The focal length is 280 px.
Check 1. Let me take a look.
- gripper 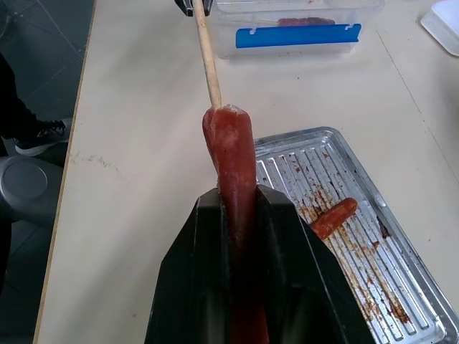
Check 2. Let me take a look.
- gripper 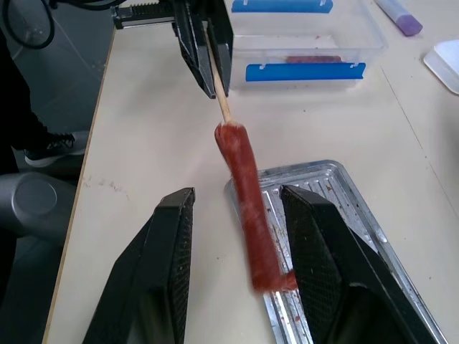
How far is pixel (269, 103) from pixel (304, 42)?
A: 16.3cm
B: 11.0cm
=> A
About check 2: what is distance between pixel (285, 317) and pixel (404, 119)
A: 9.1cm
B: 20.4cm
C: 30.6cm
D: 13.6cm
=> C
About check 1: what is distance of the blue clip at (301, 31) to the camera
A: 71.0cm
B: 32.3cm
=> B
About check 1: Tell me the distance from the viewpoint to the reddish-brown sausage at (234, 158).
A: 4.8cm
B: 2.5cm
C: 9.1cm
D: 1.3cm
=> C
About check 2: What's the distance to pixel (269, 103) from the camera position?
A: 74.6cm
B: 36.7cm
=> B
